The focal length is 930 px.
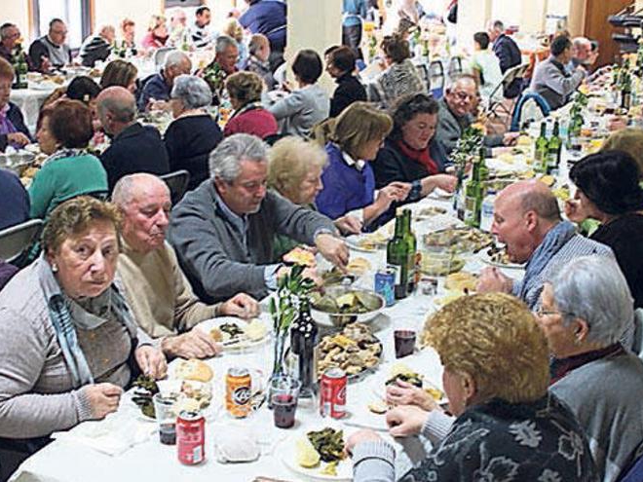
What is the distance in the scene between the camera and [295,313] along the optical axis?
232 centimetres

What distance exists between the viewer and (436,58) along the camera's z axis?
33.2ft

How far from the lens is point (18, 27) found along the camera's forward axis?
31.5ft

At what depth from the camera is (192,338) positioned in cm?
269

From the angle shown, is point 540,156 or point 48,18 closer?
point 540,156

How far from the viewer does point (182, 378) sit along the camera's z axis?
2.49 meters

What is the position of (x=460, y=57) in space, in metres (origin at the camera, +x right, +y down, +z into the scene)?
(1.45, -1.92, 9.79)

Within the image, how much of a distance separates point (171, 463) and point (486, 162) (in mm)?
3857

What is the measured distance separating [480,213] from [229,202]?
142cm

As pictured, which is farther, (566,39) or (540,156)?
(566,39)

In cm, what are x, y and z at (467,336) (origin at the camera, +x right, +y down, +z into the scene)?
(28, 18, 178)

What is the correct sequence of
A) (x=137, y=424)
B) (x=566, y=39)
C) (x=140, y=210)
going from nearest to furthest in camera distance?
(x=137, y=424) → (x=140, y=210) → (x=566, y=39)

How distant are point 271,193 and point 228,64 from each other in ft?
13.5

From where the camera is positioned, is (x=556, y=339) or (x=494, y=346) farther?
(x=556, y=339)

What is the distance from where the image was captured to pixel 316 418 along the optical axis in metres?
2.29

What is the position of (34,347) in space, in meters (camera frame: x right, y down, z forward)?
(-0.72, 0.27, 2.32)

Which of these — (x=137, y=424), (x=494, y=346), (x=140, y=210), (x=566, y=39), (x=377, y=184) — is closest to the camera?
(x=494, y=346)

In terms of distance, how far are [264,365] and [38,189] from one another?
1.93 metres

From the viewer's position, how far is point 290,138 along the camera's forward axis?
388 cm

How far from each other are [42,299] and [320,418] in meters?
0.77

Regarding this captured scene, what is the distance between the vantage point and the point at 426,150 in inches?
200

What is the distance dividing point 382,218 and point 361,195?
320 mm

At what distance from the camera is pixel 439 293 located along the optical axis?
329 cm
